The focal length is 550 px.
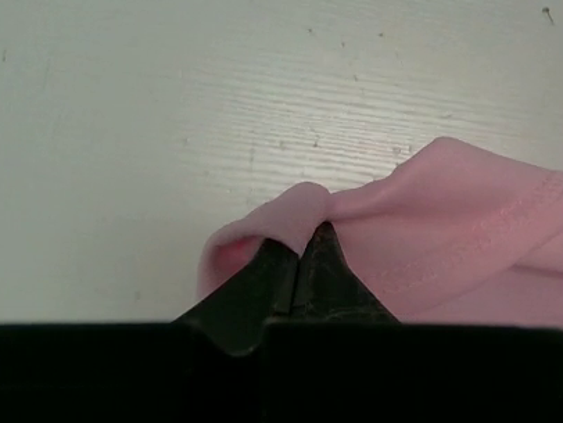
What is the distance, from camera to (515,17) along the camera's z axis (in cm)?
26.9

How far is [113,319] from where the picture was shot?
11.31 inches

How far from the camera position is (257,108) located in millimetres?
281

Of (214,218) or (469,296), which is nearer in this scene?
(469,296)

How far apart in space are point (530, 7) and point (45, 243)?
280 mm

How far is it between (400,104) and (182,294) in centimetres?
14.7

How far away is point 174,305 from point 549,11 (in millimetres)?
247

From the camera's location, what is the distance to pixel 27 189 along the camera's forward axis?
0.291m

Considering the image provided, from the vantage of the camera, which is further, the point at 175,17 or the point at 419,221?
the point at 175,17

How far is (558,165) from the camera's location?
26.7 cm

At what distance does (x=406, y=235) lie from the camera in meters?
0.257

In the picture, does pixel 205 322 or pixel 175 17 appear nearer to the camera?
pixel 205 322

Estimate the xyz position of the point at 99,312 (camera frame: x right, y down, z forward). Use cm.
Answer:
(-9.2, 5.1, 28.8)

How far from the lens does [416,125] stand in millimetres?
274

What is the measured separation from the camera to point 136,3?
28.6cm

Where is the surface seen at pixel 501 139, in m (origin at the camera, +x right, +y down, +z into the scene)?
(0.113, -0.037, 0.270)

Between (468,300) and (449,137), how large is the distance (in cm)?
8.1

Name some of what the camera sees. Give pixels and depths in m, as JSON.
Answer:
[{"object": "t-shirt", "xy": [477, 235], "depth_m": 0.251}]
